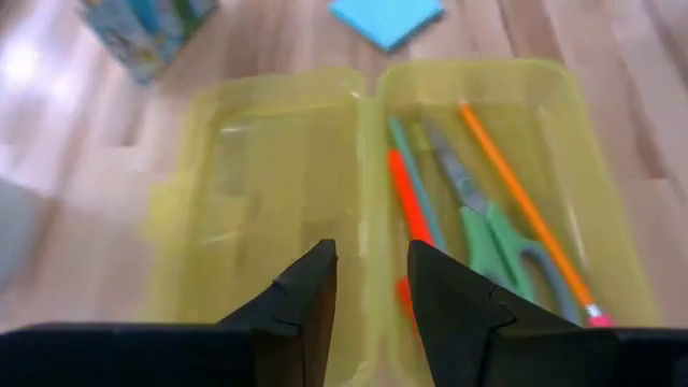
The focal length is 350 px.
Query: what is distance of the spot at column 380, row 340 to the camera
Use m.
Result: The camera is 0.209 m from the spot at column 380, row 340.
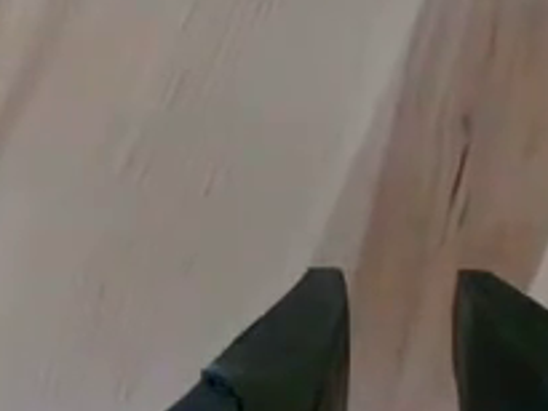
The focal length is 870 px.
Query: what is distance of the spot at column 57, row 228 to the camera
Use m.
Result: The camera is 0.182 m from the spot at column 57, row 228.
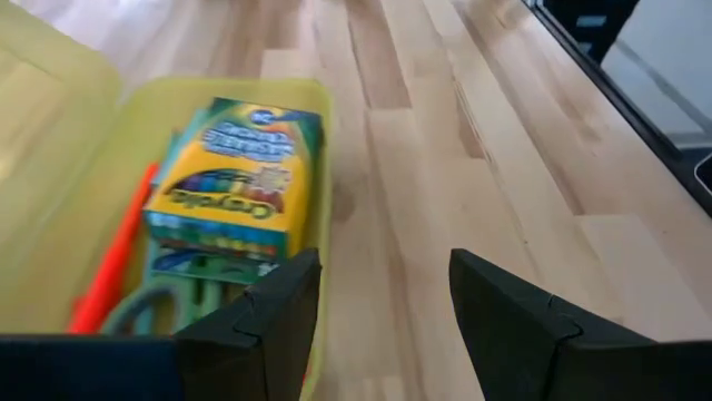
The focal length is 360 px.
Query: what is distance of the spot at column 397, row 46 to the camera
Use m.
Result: The camera is 0.377 m from the spot at column 397, row 46.
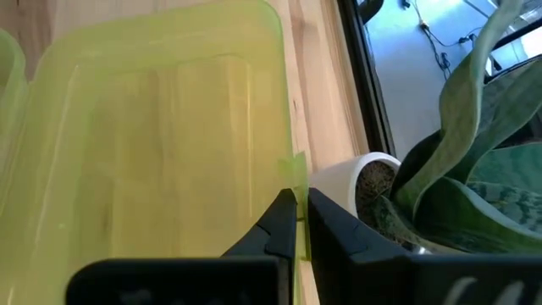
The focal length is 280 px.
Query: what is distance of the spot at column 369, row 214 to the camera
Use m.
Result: The camera is 0.217 m from the spot at column 369, row 214.
